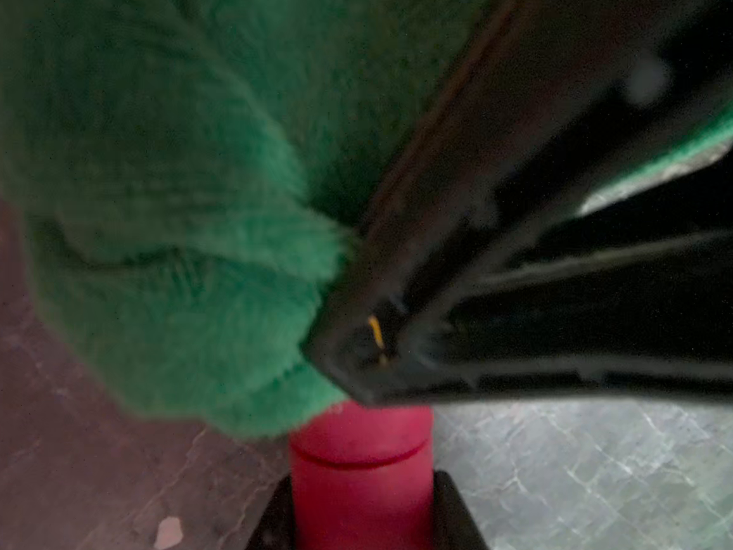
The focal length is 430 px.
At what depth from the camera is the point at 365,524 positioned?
0.078 metres

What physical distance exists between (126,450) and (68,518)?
0.072 feet

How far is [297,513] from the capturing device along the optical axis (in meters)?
0.083

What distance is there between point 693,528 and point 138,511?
5.53 inches

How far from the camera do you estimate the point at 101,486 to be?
0.340ft

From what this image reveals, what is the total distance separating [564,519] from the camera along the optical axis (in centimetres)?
11.2

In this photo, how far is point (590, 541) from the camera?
113 mm

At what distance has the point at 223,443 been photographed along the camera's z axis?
10.3cm

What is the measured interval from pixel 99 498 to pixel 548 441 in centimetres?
11.0

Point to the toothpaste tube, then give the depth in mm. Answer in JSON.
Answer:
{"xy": [360, 448], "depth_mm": 76}

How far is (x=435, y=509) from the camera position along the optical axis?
8.3cm

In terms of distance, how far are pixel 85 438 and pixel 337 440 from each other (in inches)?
2.62

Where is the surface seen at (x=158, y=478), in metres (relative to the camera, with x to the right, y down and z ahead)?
(-0.050, 0.045, 0.104)

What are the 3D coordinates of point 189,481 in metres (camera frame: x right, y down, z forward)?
(-0.042, 0.046, 0.105)

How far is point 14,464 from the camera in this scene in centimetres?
10.2
